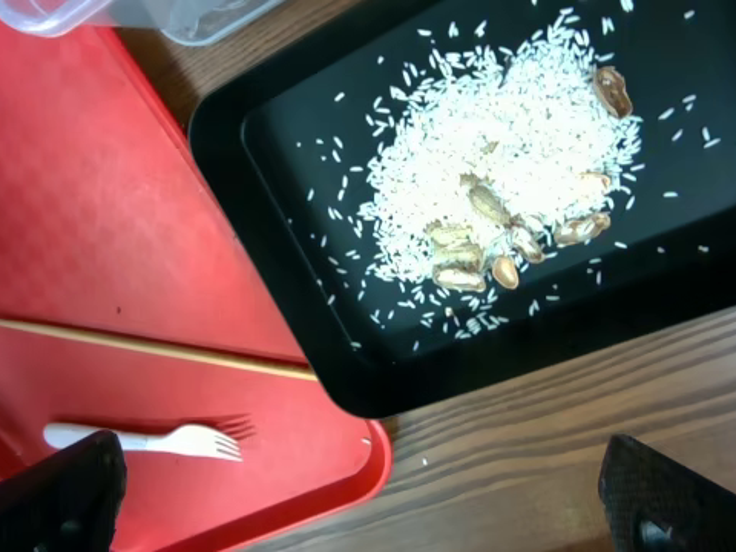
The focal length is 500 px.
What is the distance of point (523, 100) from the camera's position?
239 mm

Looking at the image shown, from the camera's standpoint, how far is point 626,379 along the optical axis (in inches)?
11.16

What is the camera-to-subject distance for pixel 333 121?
0.257 meters

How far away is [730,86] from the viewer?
22.5cm

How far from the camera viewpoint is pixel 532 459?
0.312 metres

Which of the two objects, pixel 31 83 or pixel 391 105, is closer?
pixel 391 105

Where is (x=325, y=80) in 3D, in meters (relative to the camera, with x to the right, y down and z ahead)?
(-0.021, -0.099, 0.250)

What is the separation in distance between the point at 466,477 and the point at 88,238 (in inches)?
11.21

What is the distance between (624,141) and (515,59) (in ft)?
0.215

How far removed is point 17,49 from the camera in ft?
0.888

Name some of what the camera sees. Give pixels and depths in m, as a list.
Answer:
- black tray (735, 169): 0.236 m

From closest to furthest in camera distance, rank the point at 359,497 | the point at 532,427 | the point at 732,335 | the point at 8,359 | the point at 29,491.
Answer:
the point at 29,491 < the point at 732,335 < the point at 532,427 < the point at 359,497 < the point at 8,359

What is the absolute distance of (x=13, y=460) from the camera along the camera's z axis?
38.3 centimetres

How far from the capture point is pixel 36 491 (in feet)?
0.228

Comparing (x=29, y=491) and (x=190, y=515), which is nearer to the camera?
(x=29, y=491)

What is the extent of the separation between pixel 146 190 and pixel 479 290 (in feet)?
0.654

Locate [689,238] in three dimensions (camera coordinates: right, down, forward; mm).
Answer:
(161, -19, 250)

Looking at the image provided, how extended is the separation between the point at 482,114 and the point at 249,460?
27.1 centimetres
